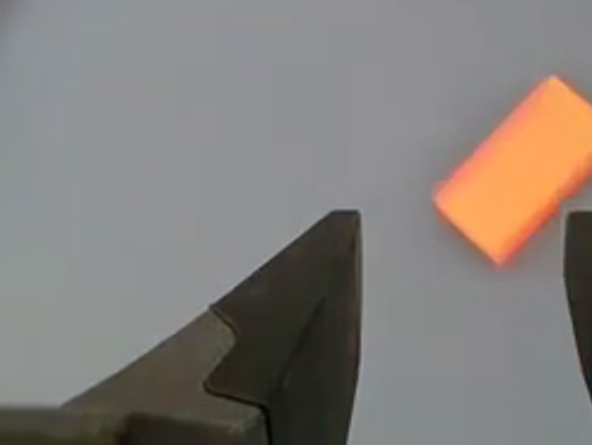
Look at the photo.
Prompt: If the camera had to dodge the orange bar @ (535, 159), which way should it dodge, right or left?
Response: Left

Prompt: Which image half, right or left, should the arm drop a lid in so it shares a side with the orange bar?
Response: Right

